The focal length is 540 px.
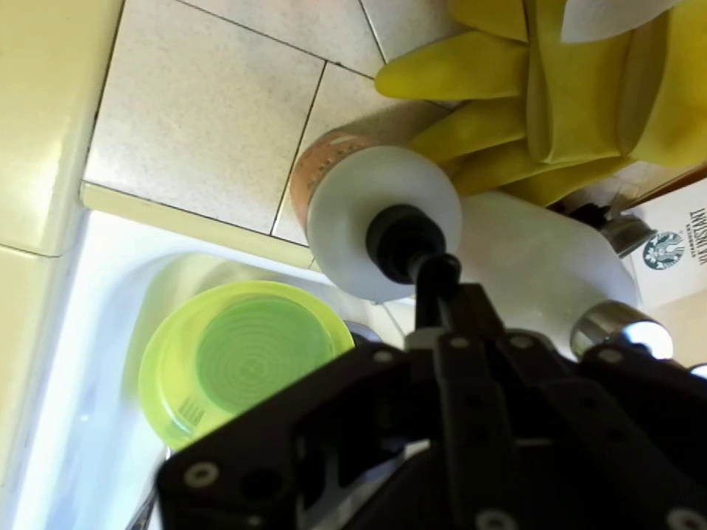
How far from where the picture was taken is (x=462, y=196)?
0.314m

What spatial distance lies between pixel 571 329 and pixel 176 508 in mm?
183

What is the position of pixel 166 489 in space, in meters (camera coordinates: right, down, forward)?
(-0.028, 0.034, 0.082)

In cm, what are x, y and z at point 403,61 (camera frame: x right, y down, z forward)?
(2.7, -11.3, 29.9)

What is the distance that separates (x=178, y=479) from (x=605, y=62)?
0.307 meters

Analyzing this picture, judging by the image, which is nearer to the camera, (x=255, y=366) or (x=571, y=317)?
(x=571, y=317)

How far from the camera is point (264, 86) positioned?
0.995 ft

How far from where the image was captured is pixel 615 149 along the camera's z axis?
0.309 metres

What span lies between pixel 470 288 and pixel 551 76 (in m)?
0.179

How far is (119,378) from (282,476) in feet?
1.370

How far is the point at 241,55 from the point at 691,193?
11.62 inches

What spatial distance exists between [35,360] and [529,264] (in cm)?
28.5

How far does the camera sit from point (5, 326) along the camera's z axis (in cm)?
30.8

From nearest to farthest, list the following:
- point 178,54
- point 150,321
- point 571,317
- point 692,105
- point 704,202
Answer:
point 571,317 → point 178,54 → point 692,105 → point 704,202 → point 150,321

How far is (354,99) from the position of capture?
0.314 m

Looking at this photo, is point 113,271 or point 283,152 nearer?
point 283,152

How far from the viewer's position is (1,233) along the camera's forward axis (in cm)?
29.4

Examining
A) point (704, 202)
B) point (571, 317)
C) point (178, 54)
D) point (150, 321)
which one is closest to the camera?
point (571, 317)

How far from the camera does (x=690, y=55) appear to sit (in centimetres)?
30.4

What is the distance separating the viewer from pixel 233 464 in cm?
8.8

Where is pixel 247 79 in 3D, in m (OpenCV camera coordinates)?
(-0.059, -0.103, 0.301)

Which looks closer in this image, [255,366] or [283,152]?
[283,152]

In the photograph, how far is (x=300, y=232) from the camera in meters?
0.333
